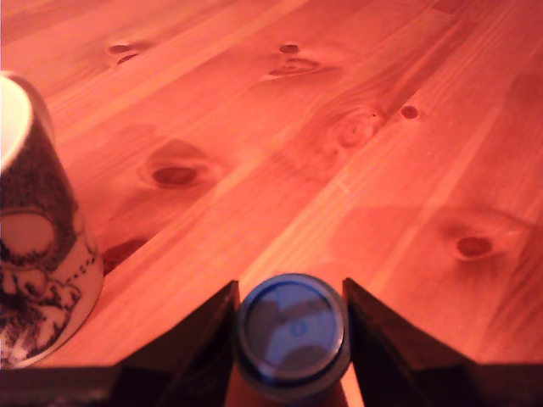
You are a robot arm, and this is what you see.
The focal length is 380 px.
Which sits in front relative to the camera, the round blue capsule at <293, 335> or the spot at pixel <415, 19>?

The round blue capsule at <293, 335>

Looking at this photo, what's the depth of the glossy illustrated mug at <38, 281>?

122 mm

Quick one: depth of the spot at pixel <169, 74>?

272 mm

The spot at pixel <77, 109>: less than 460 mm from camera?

Yes

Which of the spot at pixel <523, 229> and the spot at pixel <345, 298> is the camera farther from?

The spot at pixel <523, 229>

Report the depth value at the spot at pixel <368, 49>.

294 mm

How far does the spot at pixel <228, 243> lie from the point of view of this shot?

178 mm

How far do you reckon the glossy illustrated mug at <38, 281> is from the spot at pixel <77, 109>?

158 mm

